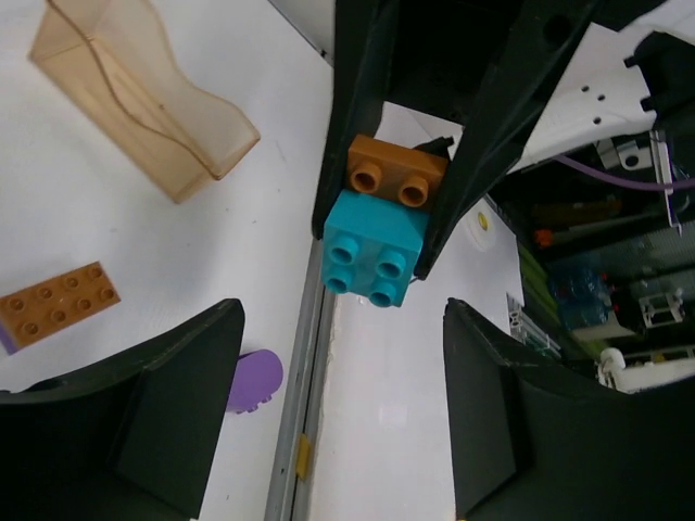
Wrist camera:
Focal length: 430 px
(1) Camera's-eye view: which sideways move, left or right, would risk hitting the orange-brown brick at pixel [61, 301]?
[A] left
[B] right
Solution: A
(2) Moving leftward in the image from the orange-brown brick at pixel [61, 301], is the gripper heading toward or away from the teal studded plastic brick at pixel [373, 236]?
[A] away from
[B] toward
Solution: A
